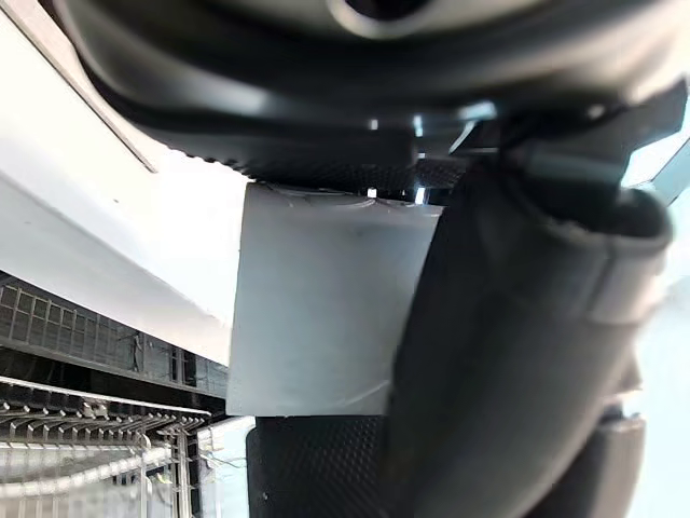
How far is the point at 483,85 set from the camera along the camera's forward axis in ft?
0.148

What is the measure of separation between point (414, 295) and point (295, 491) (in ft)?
0.157

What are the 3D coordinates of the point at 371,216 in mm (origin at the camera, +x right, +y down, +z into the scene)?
(3, -15, 80)

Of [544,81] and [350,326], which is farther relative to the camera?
[350,326]

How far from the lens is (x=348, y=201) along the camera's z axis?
0.081 metres

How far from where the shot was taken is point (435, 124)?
51 mm

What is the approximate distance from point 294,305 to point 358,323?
0.016m

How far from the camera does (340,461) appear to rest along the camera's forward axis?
0.226ft

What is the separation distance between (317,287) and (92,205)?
0.154 m

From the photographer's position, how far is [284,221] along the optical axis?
79 mm

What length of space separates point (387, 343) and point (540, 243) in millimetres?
43

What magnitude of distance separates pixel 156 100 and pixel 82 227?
0.447 feet

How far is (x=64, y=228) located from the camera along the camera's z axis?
14.3 cm

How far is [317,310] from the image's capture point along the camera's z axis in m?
0.079

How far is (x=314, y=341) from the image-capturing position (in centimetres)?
7.8

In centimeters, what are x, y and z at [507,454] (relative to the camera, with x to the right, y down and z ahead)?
(2.5, 3.0, 5.4)

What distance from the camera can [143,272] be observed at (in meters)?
0.186

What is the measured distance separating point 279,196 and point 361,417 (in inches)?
2.21

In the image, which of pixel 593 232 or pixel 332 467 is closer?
pixel 593 232

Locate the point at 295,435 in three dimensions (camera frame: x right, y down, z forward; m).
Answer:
(-0.014, 0.036, 0.072)

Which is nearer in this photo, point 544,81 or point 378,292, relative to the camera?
point 544,81
